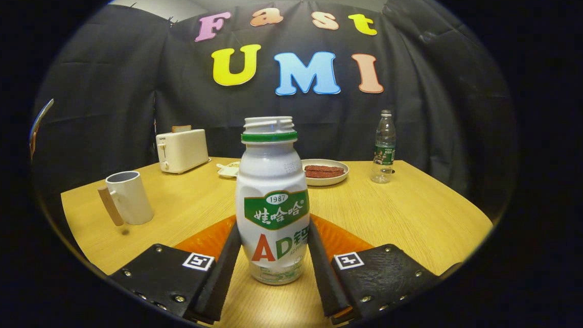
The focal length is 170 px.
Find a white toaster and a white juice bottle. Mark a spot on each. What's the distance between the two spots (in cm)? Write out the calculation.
White toaster: at (182, 145), depth ≈ 57.1 cm
White juice bottle: at (273, 208), depth ≈ 9.9 cm
Offset in the image plane ≈ 36.4 cm
Depth offset = 57.1 − 9.9 = 47.2 cm
Distance = √(offset in the image plane² + depth offset²) = √(36.4² + 47.2²) = 59.6 cm
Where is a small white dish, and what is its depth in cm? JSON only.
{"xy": [320, 162], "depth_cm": 57.1}
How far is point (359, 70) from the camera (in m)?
0.746
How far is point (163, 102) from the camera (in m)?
1.060
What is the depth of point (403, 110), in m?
0.706
